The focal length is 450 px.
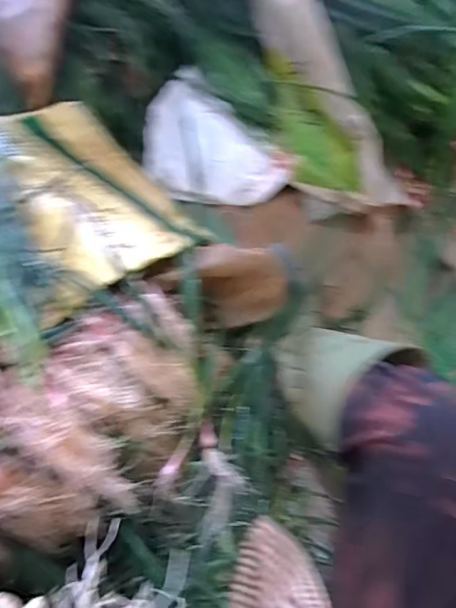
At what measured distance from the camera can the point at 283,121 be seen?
32.10 inches

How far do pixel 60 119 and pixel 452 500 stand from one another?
31.07 inches

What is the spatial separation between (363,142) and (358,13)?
179 millimetres

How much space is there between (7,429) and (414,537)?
0.338m

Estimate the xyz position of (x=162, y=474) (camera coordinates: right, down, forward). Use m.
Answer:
(-0.073, 0.191, 0.508)

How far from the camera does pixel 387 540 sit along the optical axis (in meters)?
0.299

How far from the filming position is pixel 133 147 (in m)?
0.884

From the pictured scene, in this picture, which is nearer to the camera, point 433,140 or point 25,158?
point 25,158

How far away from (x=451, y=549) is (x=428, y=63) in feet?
2.174

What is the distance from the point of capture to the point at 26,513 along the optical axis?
39.6 cm

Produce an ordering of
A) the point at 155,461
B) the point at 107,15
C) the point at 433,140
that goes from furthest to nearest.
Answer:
the point at 107,15
the point at 433,140
the point at 155,461

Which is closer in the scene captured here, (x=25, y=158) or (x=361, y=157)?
(x=25, y=158)

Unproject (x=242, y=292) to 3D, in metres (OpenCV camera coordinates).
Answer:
(0.020, -0.016, 0.633)

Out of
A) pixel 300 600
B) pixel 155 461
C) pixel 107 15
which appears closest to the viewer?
pixel 300 600

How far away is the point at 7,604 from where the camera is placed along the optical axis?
26.4cm

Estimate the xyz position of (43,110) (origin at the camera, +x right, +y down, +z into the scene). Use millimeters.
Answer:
(-312, -325, 764)

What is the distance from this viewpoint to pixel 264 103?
833 mm

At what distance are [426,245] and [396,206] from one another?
0.318 feet

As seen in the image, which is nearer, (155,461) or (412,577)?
(412,577)

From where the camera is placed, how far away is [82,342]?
49.6 cm

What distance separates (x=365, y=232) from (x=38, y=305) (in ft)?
1.834

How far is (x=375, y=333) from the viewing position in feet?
2.344

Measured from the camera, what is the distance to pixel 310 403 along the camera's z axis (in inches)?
21.76
